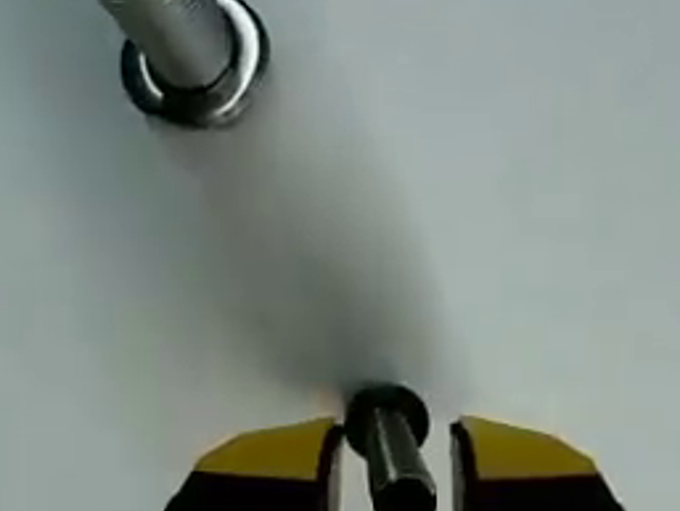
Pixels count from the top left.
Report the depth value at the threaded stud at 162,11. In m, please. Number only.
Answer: 0.086
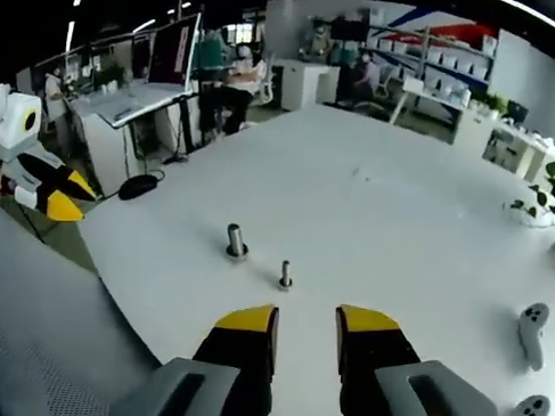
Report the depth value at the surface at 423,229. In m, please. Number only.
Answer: 0.429
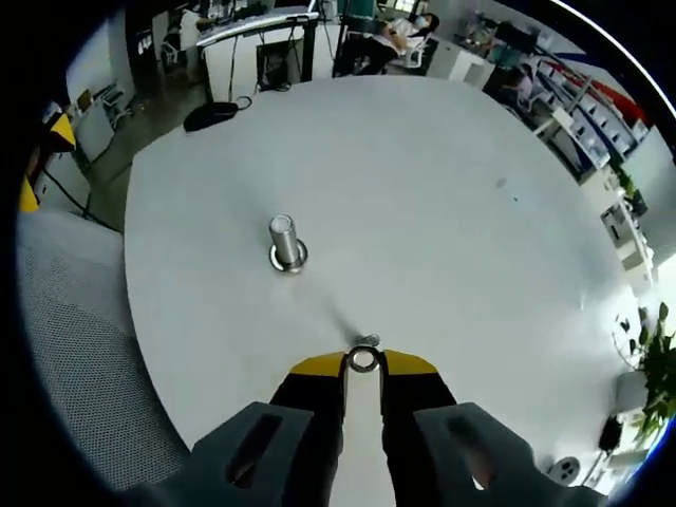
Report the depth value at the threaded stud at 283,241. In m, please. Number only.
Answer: 0.158
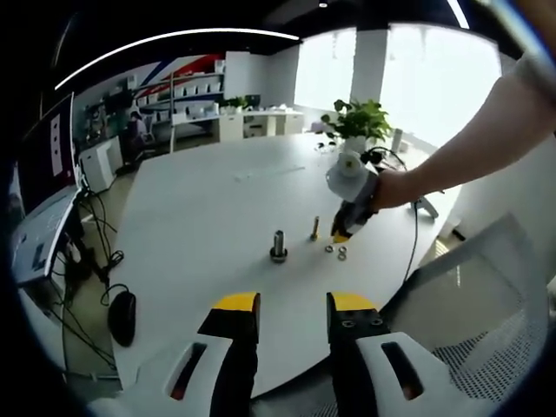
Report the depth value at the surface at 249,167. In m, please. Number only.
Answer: 0.724
